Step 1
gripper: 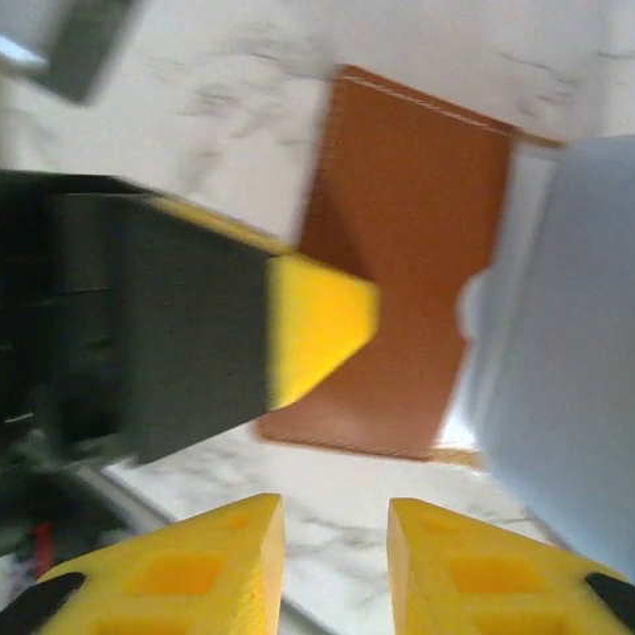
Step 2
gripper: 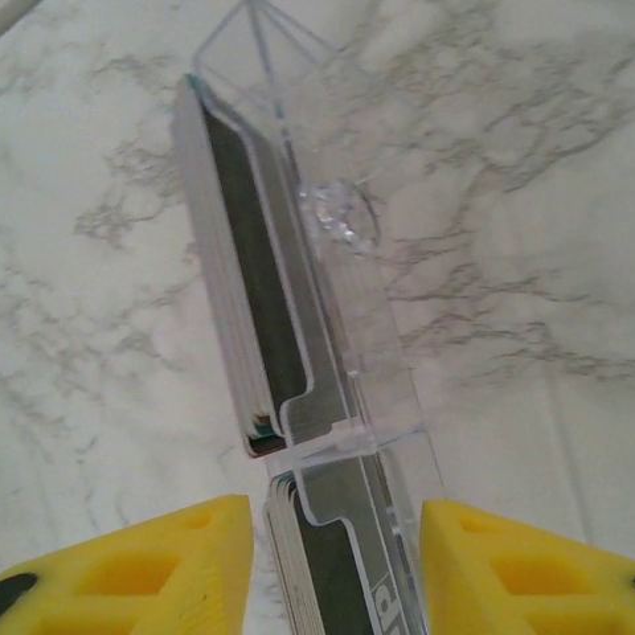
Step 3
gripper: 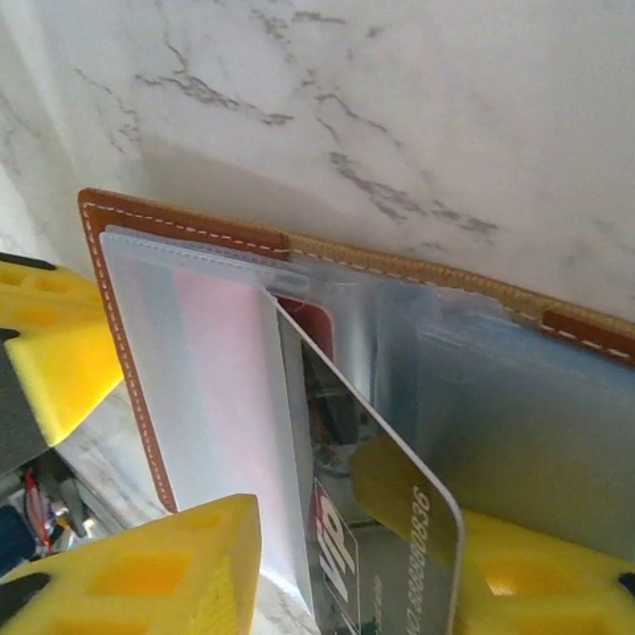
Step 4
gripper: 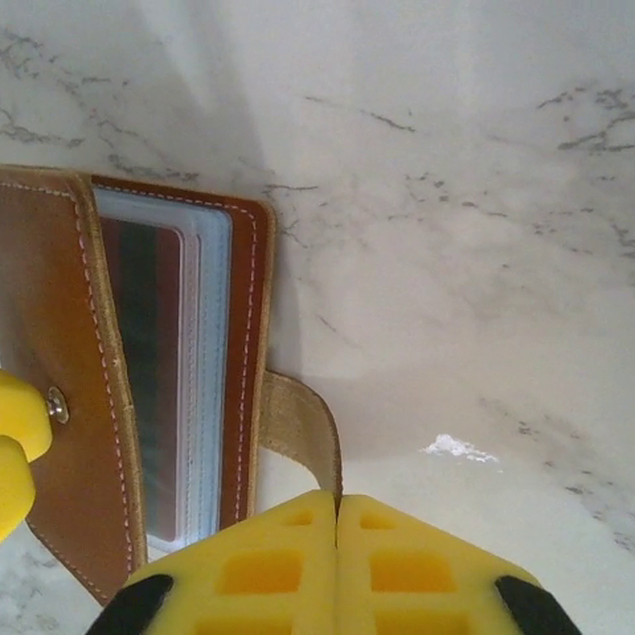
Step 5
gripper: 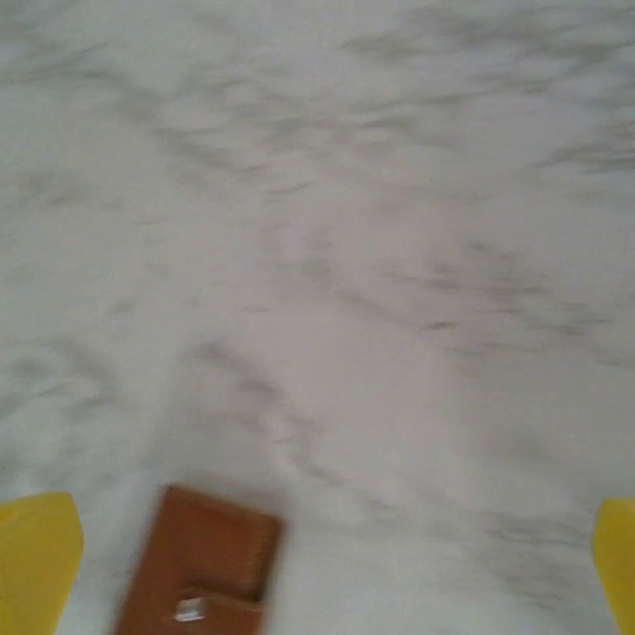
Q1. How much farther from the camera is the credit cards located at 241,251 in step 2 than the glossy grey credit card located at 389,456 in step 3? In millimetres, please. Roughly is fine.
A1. 49 mm

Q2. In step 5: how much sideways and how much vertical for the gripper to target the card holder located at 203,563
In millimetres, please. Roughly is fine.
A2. 69 mm to the left and 153 mm down

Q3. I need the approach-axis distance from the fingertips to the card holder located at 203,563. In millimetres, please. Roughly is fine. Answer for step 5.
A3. about 120 mm

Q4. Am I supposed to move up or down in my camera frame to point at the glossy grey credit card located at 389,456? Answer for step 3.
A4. up

